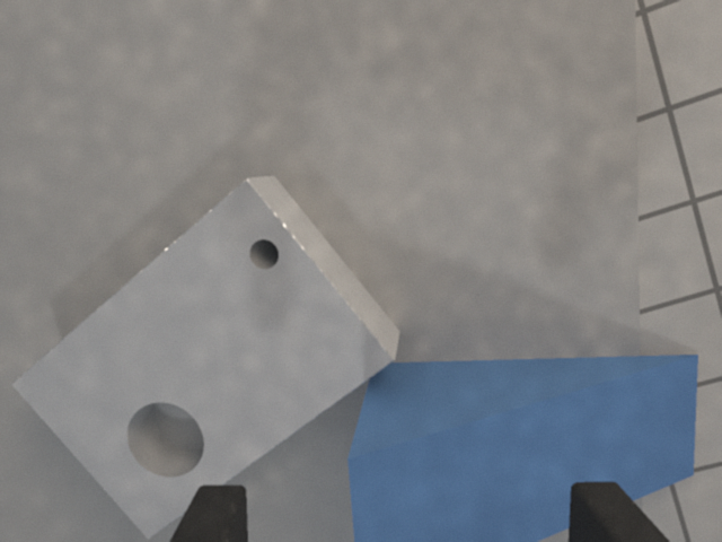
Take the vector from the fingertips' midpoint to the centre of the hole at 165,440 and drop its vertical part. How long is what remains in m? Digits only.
0.09
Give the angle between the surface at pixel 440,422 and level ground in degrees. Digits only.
90
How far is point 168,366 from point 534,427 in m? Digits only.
0.13
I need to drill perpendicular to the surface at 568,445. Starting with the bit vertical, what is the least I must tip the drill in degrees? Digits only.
31
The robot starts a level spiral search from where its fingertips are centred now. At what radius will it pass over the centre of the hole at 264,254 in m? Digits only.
0.08
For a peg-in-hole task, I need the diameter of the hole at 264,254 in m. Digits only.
0.01
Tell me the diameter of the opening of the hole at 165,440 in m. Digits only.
0.03
